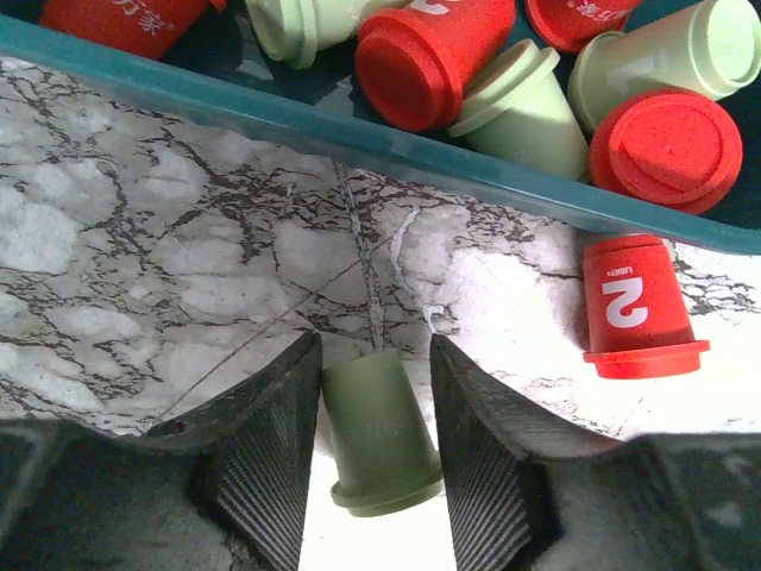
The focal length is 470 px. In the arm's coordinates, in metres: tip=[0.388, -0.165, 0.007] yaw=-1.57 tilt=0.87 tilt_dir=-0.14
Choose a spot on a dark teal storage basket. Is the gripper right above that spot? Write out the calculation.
Dark teal storage basket: pixel (324, 94)
Going straight down, the gripper lands at: (360, 343)
Offset right in the picture ~ -0.011 m
Offset up in the picture ~ 0.080 m
Picture right, in the arm's axes = (cos(yaw), sin(yaw)) = (cos(-1.57), sin(-1.57)) = (0.001, -1.000)
Picture up, in the arm's axes = (-sin(yaw), cos(yaw)) = (1.000, 0.001)
Move = offset right * picture right + offset up * picture up = -0.011 * (0.001, -1.000) + 0.080 * (1.000, 0.001) = (0.080, 0.011) m
New position = tip + move = (0.388, -0.165) + (0.080, 0.011) = (0.468, -0.154) m
Length of the move = sqrt(0.080**2 + 0.011**2) = 0.081 m
Lined up (within 0.02 m)? 0.081 >= 0.02, so no
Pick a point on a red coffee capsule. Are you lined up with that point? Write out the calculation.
Red coffee capsule: pixel (421, 50)
Going straight down, the gripper lands at: (360, 343)
Offset right in the picture ~ 0.013 m
Offset up in the picture ~ 0.079 m
Picture right, in the arm's axes = (cos(yaw), sin(yaw)) = (cos(-1.57), sin(-1.57)) = (0.001, -1.000)
Picture up, in the arm's axes = (-sin(yaw), cos(yaw)) = (1.000, 0.001)
Move = offset right * picture right + offset up * picture up = 0.013 * (0.001, -1.000) + 0.079 * (1.000, 0.001) = (0.079, -0.013) m
New position = tip + move = (0.388, -0.165) + (0.079, -0.013) = (0.467, -0.178) m
Length of the move = sqrt(0.079**2 + (-0.013)**2) = 0.080 m
Lined up (within 0.02 m)? 0.080 >= 0.02, so no
